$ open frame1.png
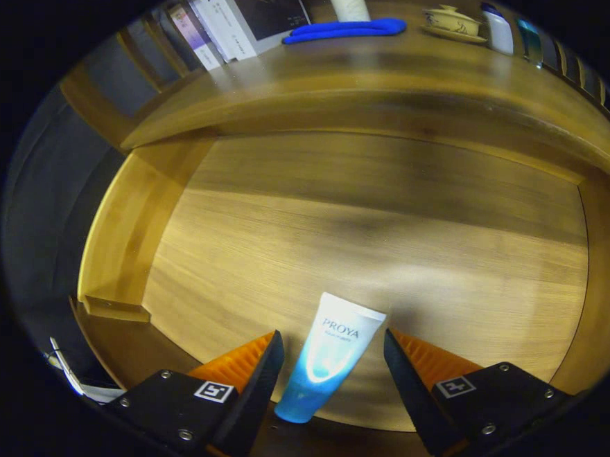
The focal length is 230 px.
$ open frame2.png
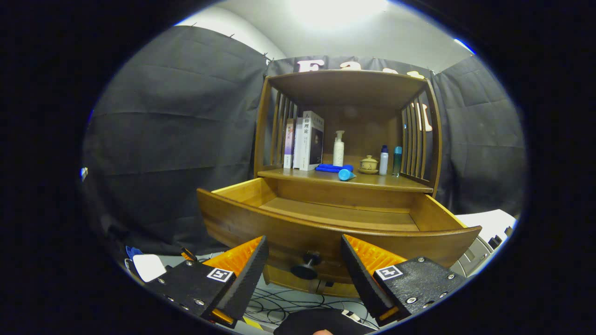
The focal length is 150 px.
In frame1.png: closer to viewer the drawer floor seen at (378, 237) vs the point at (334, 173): The drawer floor seen at (378, 237)
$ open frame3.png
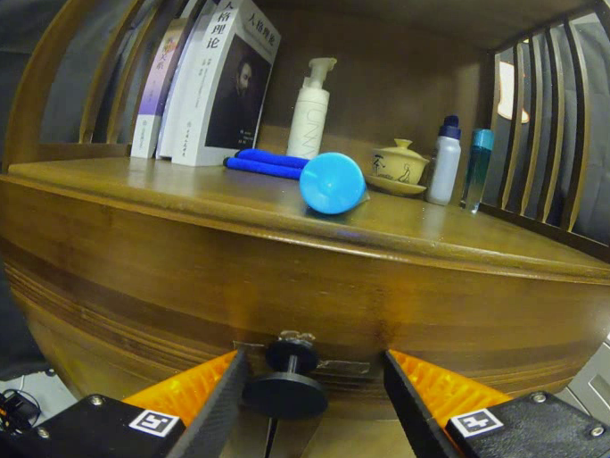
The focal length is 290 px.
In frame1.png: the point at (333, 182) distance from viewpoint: 218 mm
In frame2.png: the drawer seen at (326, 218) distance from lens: 405 mm
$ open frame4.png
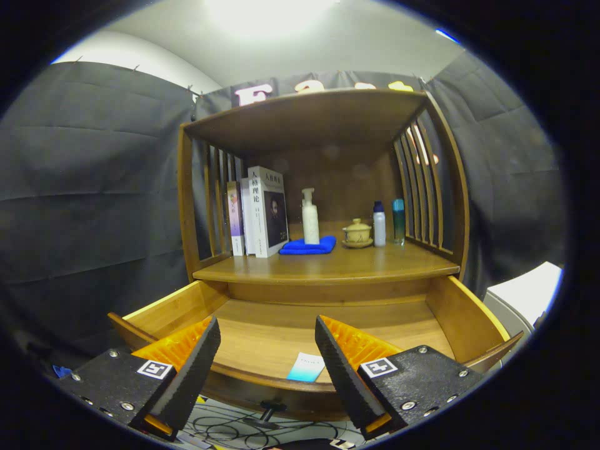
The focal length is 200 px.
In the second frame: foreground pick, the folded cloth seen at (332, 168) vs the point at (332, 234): The point at (332, 234)
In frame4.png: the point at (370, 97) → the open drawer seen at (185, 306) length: 595 mm
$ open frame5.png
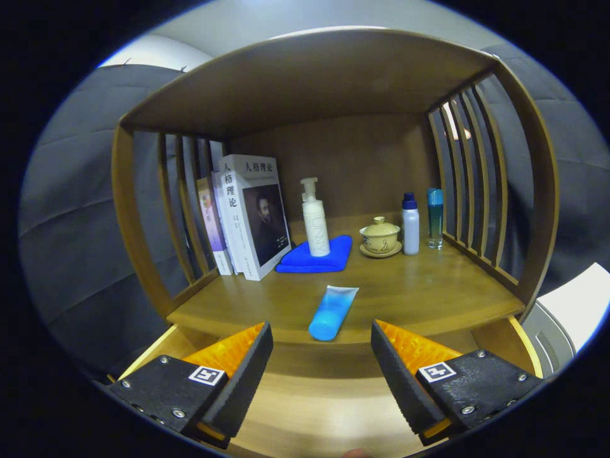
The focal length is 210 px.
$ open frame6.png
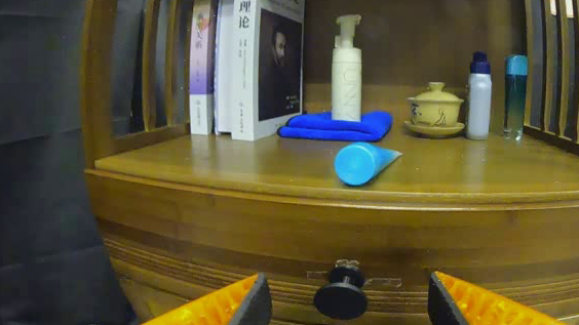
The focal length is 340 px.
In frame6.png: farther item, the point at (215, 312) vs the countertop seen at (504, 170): The countertop seen at (504, 170)
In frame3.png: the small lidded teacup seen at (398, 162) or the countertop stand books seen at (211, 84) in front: The countertop stand books
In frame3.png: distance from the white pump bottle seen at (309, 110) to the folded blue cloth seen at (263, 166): 113 mm
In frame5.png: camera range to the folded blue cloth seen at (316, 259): 384 mm
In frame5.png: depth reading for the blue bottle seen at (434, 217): 365 mm
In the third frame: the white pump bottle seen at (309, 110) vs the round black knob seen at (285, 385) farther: The white pump bottle
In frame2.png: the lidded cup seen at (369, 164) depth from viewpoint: 560 mm
